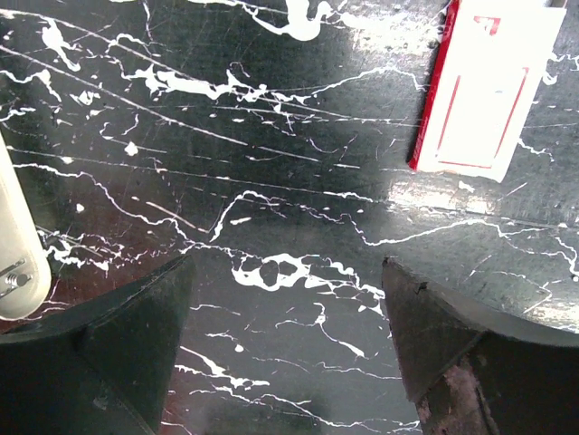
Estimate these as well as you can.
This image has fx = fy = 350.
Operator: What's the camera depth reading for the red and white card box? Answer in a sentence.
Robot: The distance from the camera to the red and white card box comes out to 5.4 inches.
